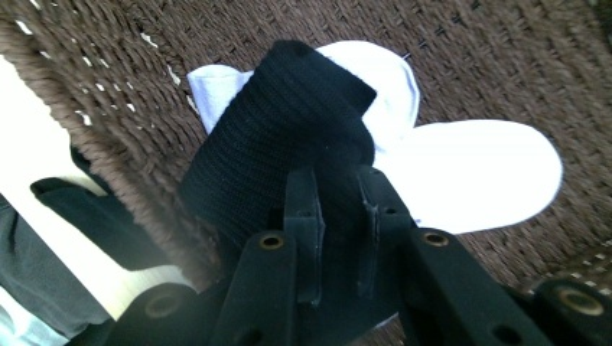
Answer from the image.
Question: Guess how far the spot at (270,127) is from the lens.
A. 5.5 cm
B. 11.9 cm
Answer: B. 11.9 cm

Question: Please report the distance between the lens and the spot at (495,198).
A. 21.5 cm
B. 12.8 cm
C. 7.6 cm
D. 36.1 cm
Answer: A. 21.5 cm

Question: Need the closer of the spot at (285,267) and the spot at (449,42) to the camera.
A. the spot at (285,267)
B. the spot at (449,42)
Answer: A. the spot at (285,267)

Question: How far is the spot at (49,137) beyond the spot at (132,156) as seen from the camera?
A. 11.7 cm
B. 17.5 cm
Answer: A. 11.7 cm

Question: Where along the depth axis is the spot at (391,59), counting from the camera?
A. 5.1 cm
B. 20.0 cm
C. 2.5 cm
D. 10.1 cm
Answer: B. 20.0 cm

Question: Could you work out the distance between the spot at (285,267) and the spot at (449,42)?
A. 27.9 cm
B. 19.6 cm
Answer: B. 19.6 cm

